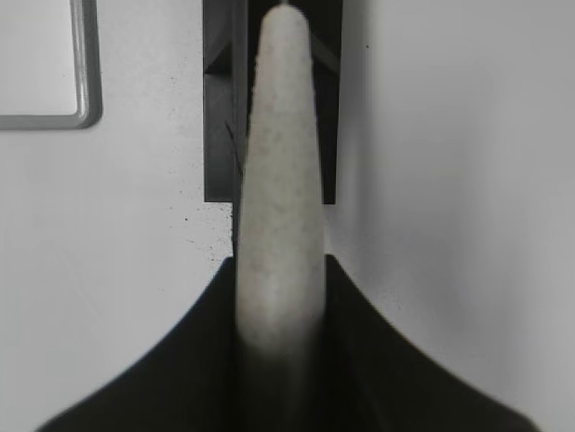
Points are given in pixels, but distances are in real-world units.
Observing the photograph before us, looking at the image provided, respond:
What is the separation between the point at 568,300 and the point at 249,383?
0.281 m

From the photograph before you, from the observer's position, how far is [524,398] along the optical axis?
12.02 inches

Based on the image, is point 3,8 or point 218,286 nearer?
point 218,286

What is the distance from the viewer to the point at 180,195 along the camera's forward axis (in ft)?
0.900

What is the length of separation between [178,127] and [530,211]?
0.714 ft

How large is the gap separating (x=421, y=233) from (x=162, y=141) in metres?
0.165

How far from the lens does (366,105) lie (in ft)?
0.870

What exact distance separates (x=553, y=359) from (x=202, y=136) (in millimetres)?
263

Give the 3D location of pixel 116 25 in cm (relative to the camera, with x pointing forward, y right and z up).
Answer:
(25.5, -9.6, 10.7)

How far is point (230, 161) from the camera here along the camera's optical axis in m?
0.267

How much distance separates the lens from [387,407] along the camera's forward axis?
0.061 metres

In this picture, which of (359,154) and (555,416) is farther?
(555,416)

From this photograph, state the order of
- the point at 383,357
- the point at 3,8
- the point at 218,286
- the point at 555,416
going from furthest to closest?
the point at 555,416, the point at 3,8, the point at 218,286, the point at 383,357

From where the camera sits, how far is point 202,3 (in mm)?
252

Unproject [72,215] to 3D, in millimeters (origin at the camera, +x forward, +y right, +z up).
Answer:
(276, -129, 0)

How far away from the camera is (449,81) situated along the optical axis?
0.862ft

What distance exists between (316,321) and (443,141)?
0.217 meters

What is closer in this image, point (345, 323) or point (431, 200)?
point (345, 323)

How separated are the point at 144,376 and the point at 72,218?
0.234 m

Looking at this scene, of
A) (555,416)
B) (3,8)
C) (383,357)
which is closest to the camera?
(383,357)

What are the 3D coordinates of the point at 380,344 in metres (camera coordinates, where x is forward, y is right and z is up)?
(0.079, 0.016, -0.022)

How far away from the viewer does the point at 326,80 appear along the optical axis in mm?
257

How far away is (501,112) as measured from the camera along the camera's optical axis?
26.7 cm
